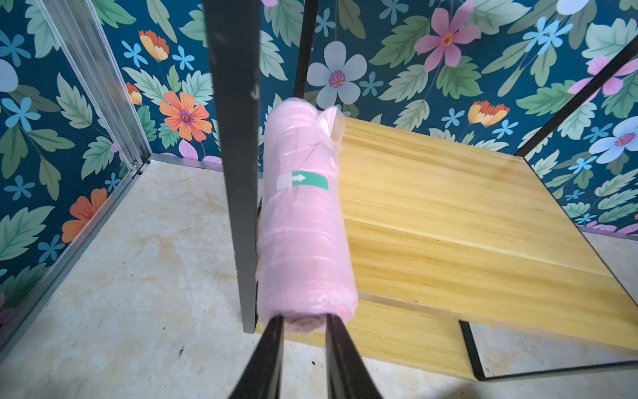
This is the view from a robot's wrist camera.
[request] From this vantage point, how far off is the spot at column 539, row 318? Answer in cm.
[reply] Roughly 15.0 cm.
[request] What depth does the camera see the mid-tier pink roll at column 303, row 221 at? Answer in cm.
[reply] Roughly 10.2 cm.
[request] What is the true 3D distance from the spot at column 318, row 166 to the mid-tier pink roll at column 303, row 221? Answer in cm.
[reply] Roughly 3.8 cm.
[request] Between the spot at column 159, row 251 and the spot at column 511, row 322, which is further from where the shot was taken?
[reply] The spot at column 159, row 251.
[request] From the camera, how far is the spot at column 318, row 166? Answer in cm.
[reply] Roughly 12.6 cm.
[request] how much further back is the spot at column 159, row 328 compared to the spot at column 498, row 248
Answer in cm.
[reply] Roughly 7.6 cm.
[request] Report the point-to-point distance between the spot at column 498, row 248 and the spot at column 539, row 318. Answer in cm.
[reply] Roughly 4.9 cm.
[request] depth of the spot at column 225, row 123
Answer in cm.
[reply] Roughly 6.3 cm.
